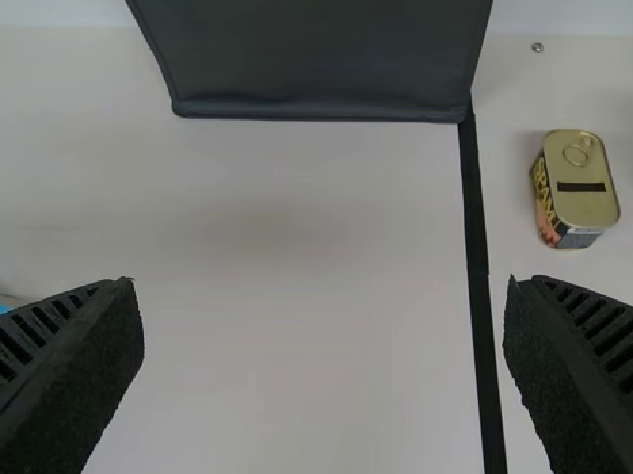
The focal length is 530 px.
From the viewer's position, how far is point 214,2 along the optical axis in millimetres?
437

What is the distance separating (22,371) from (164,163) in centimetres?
46.8

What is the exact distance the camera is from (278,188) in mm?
511

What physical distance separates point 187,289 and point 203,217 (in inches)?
2.79

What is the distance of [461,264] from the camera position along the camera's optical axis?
1.520ft

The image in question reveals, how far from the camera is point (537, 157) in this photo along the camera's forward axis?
1.566 ft

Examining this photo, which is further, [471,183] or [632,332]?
[471,183]

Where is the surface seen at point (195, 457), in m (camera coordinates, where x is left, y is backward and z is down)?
(0.091, -0.406, 0.168)

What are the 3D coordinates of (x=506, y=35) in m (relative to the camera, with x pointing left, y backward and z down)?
(-0.213, -0.587, -0.226)

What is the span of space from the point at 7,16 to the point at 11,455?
0.683 m

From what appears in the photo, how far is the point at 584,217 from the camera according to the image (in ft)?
1.417

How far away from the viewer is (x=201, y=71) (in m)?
0.510

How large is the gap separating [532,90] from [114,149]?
431 millimetres

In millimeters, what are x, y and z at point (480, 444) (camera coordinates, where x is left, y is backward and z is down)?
(-126, -394, 160)

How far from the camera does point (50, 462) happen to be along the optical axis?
8.1cm

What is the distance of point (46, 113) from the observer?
0.570 metres

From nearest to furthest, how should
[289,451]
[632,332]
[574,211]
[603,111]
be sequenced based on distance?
1. [632,332]
2. [289,451]
3. [574,211]
4. [603,111]

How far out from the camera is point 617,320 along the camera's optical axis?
0.290ft

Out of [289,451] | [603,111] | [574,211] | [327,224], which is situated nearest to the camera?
[289,451]

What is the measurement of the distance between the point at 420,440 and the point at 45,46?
56.6cm

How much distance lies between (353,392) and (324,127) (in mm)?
263

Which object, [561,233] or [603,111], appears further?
[603,111]
